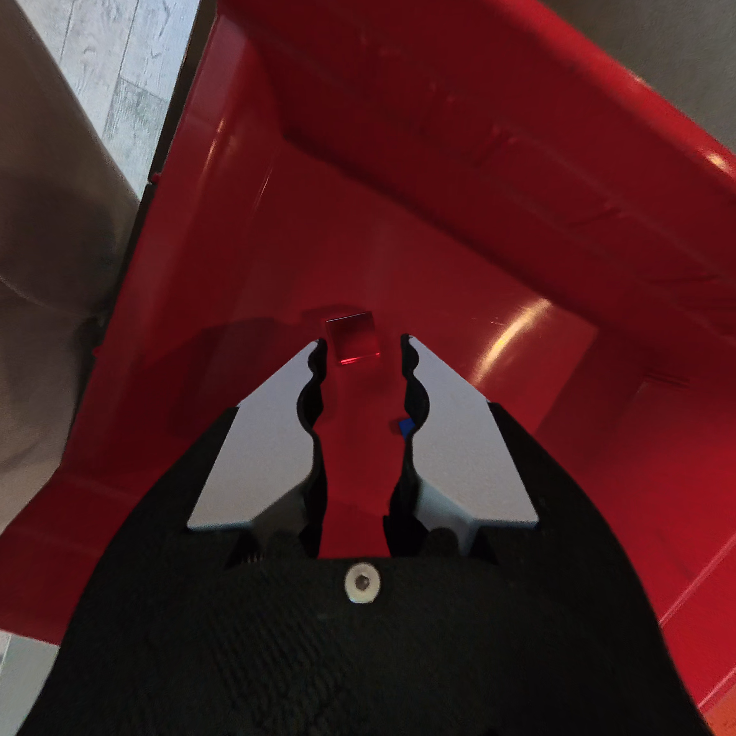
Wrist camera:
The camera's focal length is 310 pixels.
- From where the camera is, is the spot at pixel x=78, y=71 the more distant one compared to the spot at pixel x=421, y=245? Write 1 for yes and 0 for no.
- 1
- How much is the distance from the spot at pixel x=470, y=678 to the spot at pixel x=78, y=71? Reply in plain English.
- About 1652 millimeters.
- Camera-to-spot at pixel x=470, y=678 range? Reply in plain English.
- Roughly 41 millimeters from the viewpoint.
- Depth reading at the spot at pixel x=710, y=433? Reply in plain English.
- About 163 millimeters.
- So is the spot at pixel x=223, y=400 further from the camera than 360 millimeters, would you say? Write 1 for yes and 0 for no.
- 0
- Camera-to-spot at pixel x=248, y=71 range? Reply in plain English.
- Roughly 115 millimeters from the viewpoint.
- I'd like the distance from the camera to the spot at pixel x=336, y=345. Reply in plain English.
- Its depth is about 162 millimeters.
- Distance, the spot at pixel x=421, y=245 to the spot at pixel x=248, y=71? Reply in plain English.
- Estimated: 103 millimeters.
